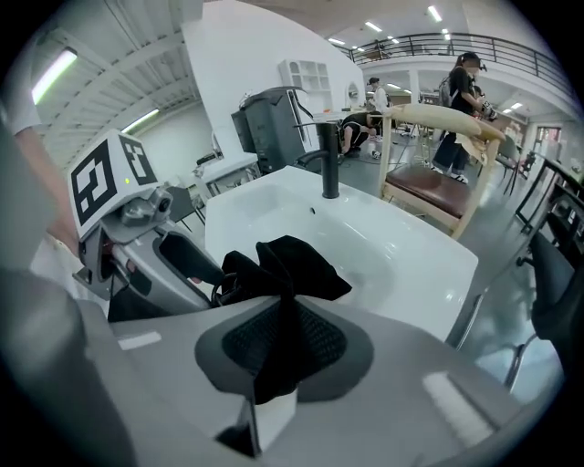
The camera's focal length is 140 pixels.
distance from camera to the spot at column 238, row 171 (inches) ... 46
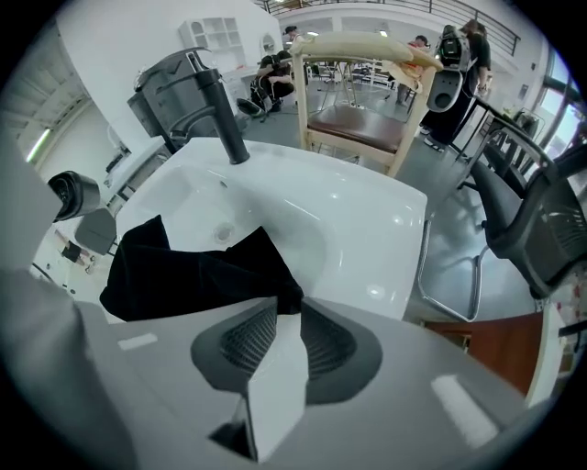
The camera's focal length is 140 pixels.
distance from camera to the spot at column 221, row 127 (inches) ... 8
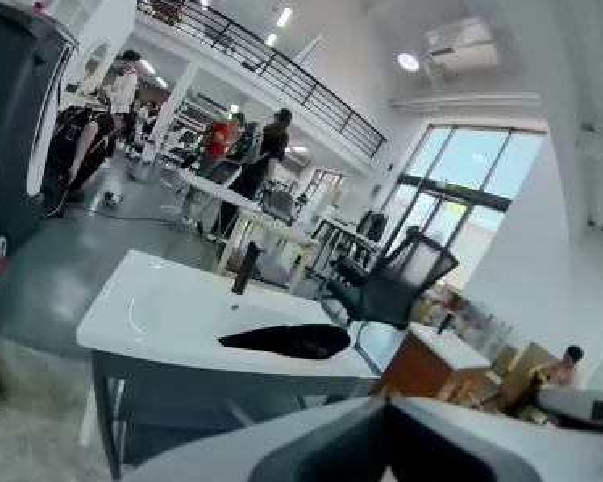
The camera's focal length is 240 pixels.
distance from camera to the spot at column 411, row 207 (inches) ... 233
